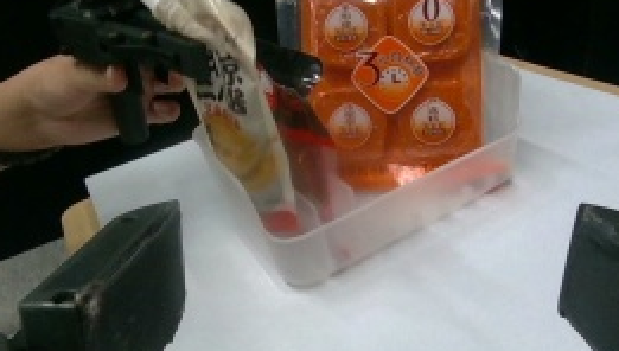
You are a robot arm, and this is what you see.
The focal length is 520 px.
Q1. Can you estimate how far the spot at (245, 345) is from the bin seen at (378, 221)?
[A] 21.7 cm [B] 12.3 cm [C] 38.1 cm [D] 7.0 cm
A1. B

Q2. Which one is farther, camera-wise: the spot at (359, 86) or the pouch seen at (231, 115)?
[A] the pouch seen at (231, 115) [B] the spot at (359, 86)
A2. B

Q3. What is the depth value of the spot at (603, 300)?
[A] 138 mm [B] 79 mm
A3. B

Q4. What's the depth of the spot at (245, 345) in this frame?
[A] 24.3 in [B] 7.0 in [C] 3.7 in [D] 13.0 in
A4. D

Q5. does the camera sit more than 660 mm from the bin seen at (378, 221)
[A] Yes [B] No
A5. B

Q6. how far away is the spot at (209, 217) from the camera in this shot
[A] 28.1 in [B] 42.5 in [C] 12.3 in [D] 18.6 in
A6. D

